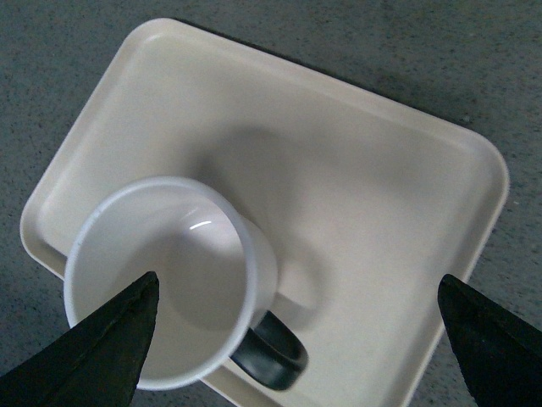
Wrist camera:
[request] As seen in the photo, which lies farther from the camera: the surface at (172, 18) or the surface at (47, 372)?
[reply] The surface at (172, 18)
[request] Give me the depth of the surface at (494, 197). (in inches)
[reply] 8.0 inches
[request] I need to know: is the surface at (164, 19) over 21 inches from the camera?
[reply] No
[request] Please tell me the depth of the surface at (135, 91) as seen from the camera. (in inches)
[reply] 11.3 inches
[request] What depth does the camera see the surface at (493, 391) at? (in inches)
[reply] 3.1 inches
